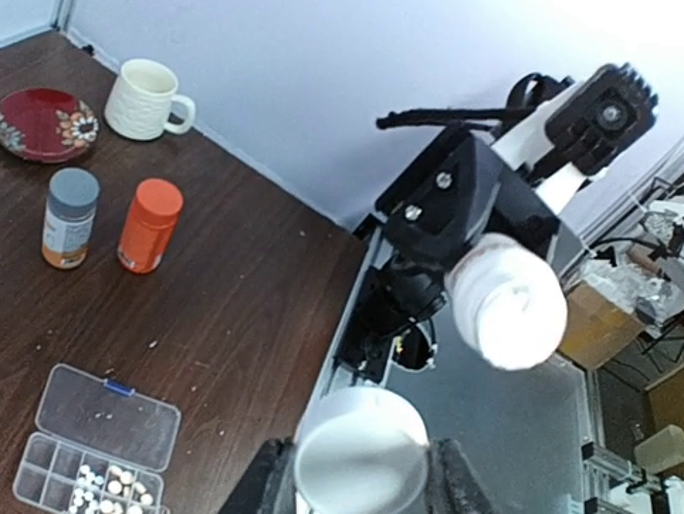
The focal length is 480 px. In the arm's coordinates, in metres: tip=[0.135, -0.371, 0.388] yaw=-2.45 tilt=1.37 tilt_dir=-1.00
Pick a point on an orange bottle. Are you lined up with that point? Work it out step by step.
Orange bottle: at (158, 202)
Where the gripper would land if lowered straight down: (360, 463)
Error right in the picture ≈ -0.093 m
Error up in the picture ≈ 0.333 m
Picture right, in the arm's axes = (cos(yaw), sin(yaw)) = (cos(-2.45), sin(-2.45)) = (-0.770, -0.638)
Picture up, in the arm's axes = (-sin(yaw), cos(yaw)) = (0.638, -0.770)
Move = error right × picture right + error up × picture up = -0.093 × (-0.770, -0.638) + 0.333 × (0.638, -0.770) = (0.284, -0.197) m
Goal = tip + move = (0.135, -0.371) + (0.284, -0.197) = (0.419, -0.568) m
Length of the move = √(0.284² + (-0.197)²) = 0.346 m
Lined up (within 0.02 m)? 0.346 ≥ 0.02, so no
